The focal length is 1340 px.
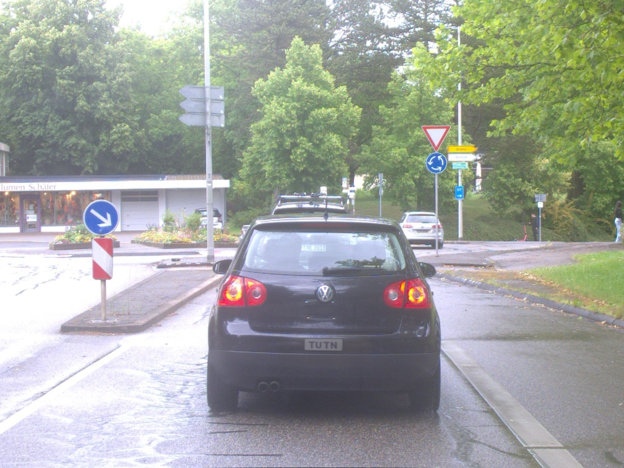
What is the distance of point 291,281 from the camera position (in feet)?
30.5

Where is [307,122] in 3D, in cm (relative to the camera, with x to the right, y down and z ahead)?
(-22, -594, 7185)

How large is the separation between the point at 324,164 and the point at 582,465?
64702 mm

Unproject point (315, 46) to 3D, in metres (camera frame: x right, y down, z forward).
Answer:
(0.19, -10.29, 73.93)

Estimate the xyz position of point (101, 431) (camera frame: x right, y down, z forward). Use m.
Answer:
(-1.44, 1.35, 9.16)

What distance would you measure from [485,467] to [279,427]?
1.82 metres

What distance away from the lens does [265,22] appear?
79.5 m

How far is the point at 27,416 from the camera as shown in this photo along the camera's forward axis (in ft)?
31.8

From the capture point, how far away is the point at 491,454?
8.51 metres

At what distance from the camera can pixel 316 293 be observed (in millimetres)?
9233

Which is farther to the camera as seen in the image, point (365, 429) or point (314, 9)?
point (314, 9)

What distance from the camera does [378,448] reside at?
347 inches

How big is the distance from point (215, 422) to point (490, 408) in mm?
2260

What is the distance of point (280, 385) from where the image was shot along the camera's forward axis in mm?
9483

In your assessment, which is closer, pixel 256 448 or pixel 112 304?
pixel 256 448

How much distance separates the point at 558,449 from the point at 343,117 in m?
63.5

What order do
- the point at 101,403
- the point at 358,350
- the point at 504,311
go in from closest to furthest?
the point at 358,350 → the point at 101,403 → the point at 504,311

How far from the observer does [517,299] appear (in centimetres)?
2293

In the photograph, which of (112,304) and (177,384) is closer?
(177,384)

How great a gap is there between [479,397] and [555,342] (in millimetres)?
5019

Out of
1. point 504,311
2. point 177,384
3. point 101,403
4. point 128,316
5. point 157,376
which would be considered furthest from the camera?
point 504,311

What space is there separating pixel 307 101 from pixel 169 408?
6249 centimetres

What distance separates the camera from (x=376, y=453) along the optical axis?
8450 millimetres
